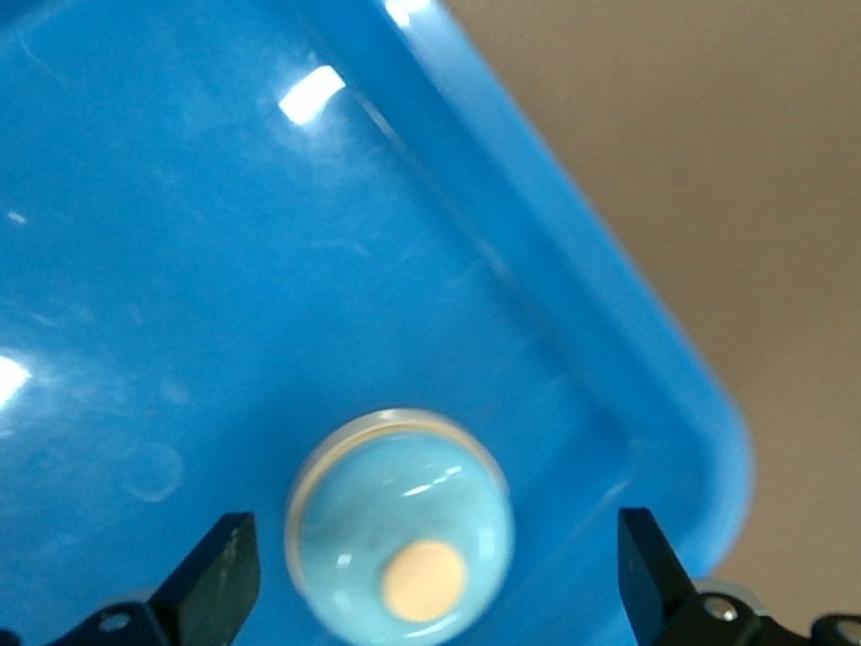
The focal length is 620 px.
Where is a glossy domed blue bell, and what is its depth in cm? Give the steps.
Location: (401, 532)
Endpoints: (333, 434), (466, 627)
Span in the image = sqrt((466 - 333)^2 + (627 - 434)^2) = 234 px
True span ≈ 6.6 cm
Depth = focal length * true span / span in the image = 620 * 6.6 / 234 = 17.5 cm
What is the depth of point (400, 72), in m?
0.16
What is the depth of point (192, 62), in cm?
16.6
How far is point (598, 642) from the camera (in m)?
0.18
